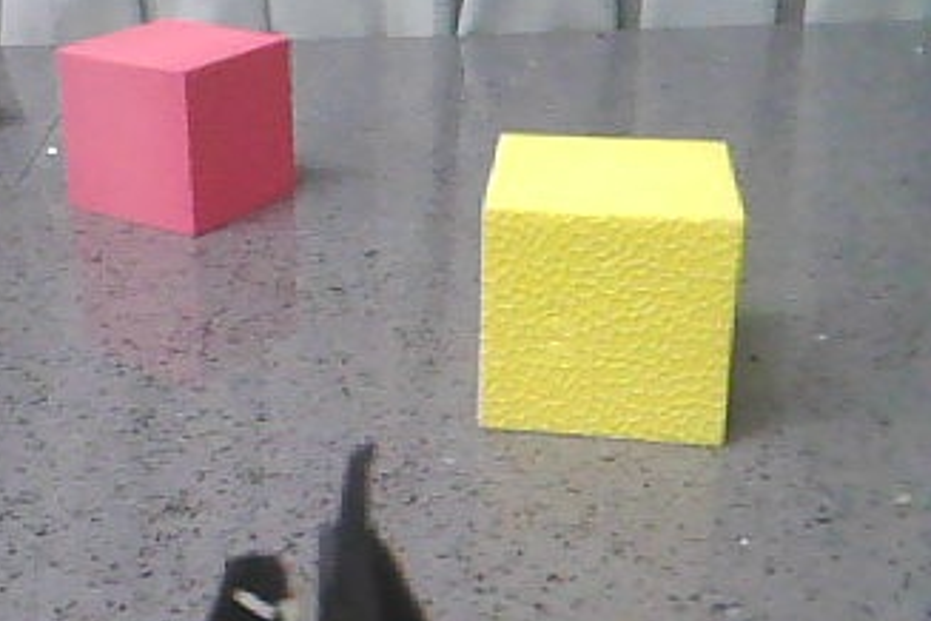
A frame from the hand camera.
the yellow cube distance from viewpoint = 33.2 cm.
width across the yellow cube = 5.9 cm.
